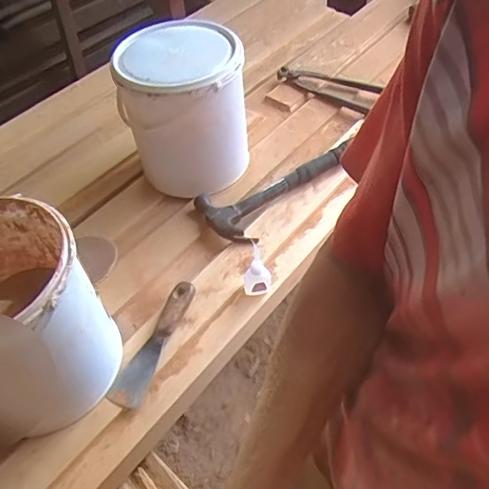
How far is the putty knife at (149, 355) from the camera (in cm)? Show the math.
Edges: (190, 283), (119, 406)
True size parallel to the image plane ~ 17.3 cm
Size in pixels = sqrt((190 - 119)**2 + (406 - 283)**2) = 142 px
Focal length ~ 480 px
Distance = focal length * true size / size in pixels = 480 * 17.3 / 142 = 58.5 cm
